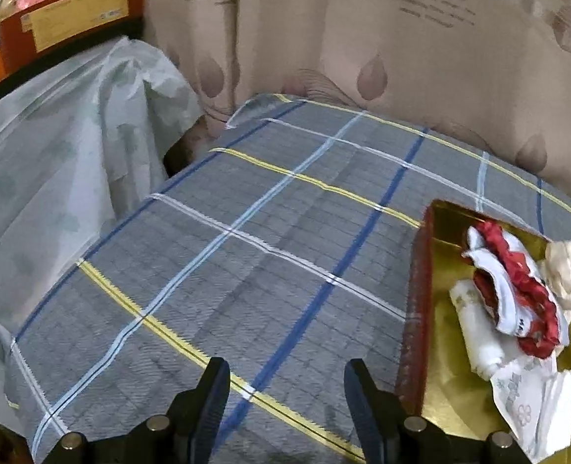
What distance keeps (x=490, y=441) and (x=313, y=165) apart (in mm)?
332

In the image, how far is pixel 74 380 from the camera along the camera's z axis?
0.542 feet

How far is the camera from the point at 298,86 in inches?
20.99

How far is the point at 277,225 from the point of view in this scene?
28.1cm

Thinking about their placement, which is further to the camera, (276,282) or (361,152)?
(361,152)

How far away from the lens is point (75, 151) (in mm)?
532

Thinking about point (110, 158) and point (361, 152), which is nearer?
point (361, 152)

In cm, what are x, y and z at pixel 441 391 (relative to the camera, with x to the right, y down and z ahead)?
(11.0, 10.6, 16.9)

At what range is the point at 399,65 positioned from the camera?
1.351 feet

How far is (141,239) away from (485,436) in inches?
13.14

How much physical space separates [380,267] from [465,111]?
13.15 inches

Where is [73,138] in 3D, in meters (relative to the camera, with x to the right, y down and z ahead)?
(-0.453, -0.224, 0.523)

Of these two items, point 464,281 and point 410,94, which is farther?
point 410,94

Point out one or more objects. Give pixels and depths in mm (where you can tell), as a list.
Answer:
- cream cloth (565, 273)
- red-and-white fabric (513, 288): 168 mm
- printed tissue pack (533, 401): 123 mm
- white roll (474, 332): 175 mm
- cloth-draped shelf (19, 149)
- patterned curtain (439, 65): 370 mm

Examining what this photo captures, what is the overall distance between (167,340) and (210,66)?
18.22 inches

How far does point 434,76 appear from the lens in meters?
0.387

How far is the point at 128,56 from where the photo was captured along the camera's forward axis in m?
0.555

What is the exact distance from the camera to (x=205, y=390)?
0.085 meters
